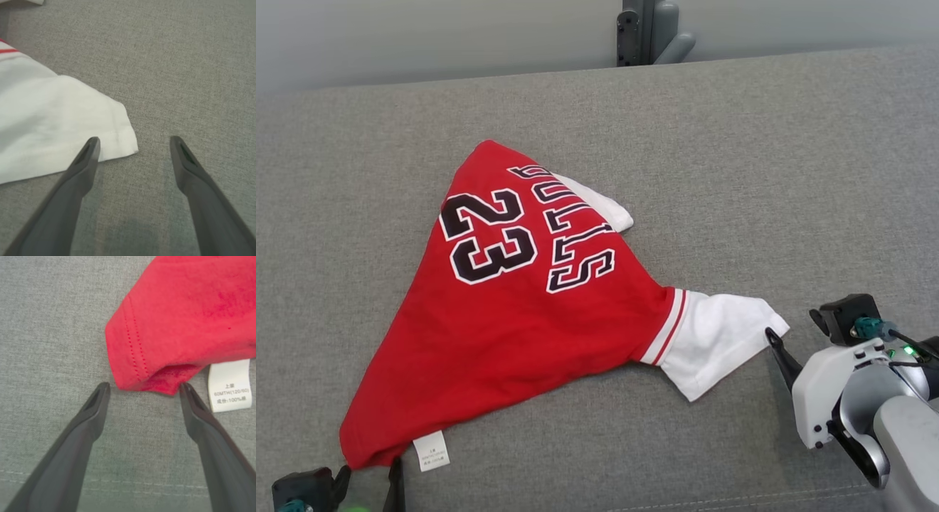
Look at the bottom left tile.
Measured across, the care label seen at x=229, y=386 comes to 2.7 centimetres.
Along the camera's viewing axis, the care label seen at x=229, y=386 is 10.6 centimetres out.
